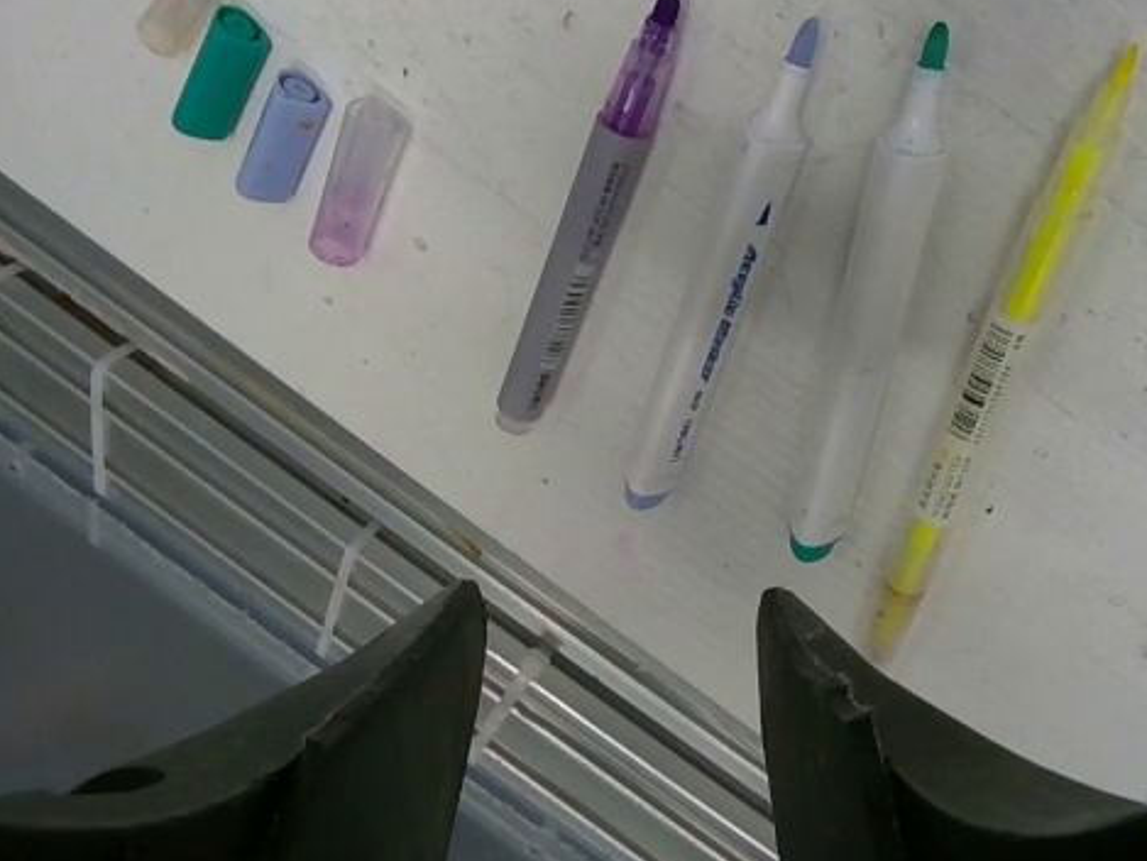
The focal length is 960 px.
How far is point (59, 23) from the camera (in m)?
0.23
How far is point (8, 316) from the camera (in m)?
0.32
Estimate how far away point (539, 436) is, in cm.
24.4
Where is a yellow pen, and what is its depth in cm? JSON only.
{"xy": [1089, 145], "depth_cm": 15.5}
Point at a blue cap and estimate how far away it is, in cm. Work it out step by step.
Location: (297, 111)
Opposite edges: (257, 199), (309, 81)
Apparent span = √((309 − 257)² + (199 − 81)²) = 129 px
True span ≈ 3.1 cm
Distance = focal length × true span / apparent span = 960 × 3.1 / 129 = 23.1 cm
